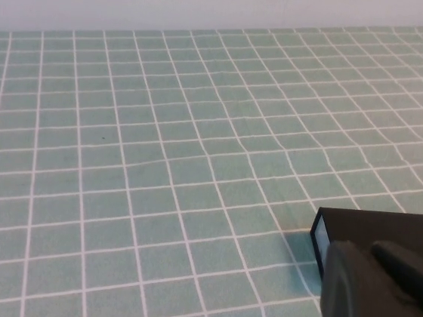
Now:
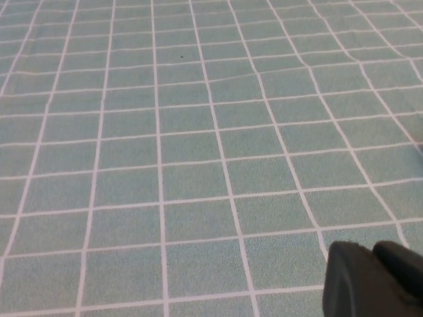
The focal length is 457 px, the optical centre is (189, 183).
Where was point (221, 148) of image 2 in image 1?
[135, 235]
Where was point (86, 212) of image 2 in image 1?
[19, 301]
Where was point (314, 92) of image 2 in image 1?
[211, 180]
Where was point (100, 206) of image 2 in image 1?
[32, 295]
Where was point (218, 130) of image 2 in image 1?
[133, 217]
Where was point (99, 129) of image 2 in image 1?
[29, 215]
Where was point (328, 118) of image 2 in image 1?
[220, 206]
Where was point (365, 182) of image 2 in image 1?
[242, 267]
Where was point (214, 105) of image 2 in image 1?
[130, 190]
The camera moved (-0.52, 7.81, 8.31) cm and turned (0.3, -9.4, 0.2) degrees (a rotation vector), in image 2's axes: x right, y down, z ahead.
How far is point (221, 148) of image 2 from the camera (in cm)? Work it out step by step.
Same point in image 1: (135, 235)
Lens distortion: small
With the camera's turn undone = (135, 235) rotated by (-0.3, 9.4, -0.2) degrees = (210, 237)
Shift in y = 237 - 148 = 89 px
Pixels from centre = 237 - 183 = 54 px
Depth = (focal length * move down - pixels from centre * move ahead) / shift = (457 * 7.81 - 54 * 8.31) / 89 = (3569.17 - 448.74) / 89 = 3120.43 / 89 = 35.1 cm
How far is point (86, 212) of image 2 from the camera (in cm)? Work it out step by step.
Same point in image 1: (19, 301)
Lens distortion: small
With the camera's turn undone = (19, 301) rotated by (-0.3, 9.4, -0.2) degrees = (100, 299)
Shift in y = 299 - 212 = 87 px
Pixels from centre = 299 - 183 = 116 px
Depth = (focal length * move down - pixels from centre * move ahead) / shift = (457 * 7.81 - 116 * 8.31) / 87 = (3569.17 - 963.96) / 87 = 2605.21 / 87 = 29.9 cm
